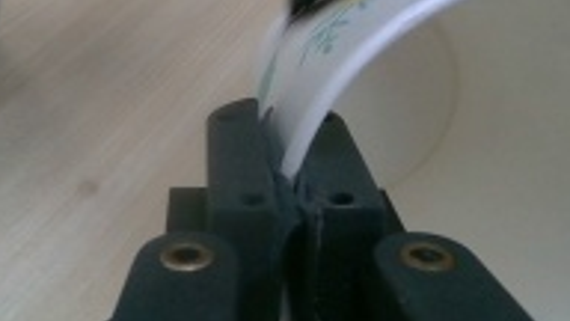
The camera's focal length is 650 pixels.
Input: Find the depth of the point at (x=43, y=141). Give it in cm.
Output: 19.1cm
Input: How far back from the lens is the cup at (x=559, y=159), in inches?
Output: 6.0in
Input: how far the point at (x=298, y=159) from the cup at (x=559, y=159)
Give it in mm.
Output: 87mm
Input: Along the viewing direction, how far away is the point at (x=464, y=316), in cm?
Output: 6.5cm
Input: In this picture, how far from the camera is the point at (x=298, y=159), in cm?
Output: 8.7cm
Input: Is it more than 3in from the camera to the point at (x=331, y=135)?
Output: Yep
